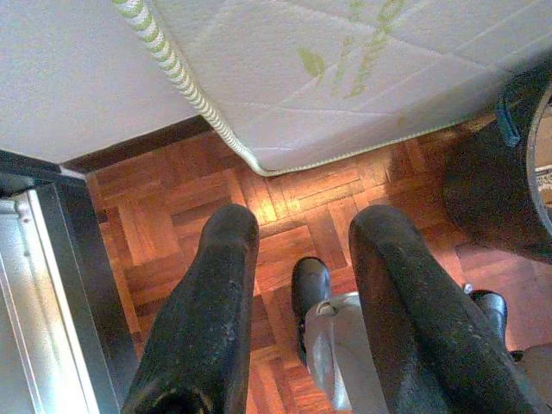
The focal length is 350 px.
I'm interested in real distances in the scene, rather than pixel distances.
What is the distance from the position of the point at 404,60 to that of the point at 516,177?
0.190m

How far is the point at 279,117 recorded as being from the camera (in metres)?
0.289

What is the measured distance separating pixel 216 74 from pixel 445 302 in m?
0.175

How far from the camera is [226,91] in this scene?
21.9cm

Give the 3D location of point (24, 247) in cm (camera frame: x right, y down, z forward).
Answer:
(-40.2, 6.5, 53.8)

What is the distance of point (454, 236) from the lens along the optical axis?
62.1cm

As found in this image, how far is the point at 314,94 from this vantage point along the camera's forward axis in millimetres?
261

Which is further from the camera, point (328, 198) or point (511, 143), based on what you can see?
point (328, 198)

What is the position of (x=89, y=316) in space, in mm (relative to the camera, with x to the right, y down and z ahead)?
(-300, 174, 539)

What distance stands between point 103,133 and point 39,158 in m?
0.113

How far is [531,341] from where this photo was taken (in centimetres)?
60.5

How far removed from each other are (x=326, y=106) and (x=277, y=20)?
0.136m

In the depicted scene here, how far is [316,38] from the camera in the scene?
18.9 centimetres

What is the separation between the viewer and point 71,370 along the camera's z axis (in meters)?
0.515

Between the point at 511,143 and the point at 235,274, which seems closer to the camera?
the point at 235,274

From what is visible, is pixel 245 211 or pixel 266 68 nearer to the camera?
pixel 245 211

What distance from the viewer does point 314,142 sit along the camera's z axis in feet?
1.429

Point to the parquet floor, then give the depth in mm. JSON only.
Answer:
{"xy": [173, 216], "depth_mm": 654}
